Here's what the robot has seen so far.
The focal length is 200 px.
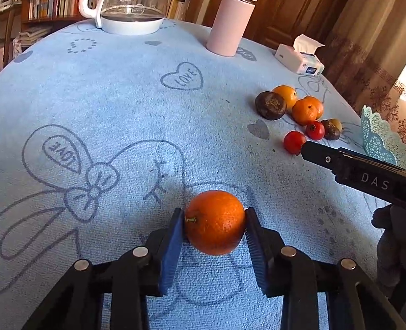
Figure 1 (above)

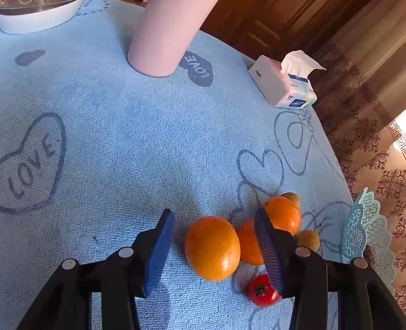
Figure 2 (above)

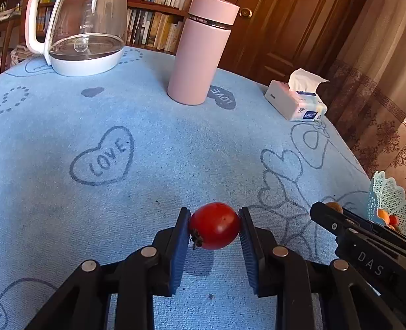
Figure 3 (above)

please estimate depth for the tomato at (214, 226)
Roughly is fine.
Around 10 centimeters.
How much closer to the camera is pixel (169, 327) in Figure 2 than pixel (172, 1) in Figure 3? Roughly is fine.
72 centimeters.
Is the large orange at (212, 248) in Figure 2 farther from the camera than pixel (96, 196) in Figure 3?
Nope.
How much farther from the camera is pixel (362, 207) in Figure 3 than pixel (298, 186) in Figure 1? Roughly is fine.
7 centimeters.
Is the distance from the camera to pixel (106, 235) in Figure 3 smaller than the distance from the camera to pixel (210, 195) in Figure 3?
Yep.
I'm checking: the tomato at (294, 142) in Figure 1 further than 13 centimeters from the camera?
Yep.
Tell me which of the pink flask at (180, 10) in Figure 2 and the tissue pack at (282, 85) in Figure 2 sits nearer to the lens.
The pink flask.
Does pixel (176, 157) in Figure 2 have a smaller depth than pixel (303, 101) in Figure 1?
Yep.
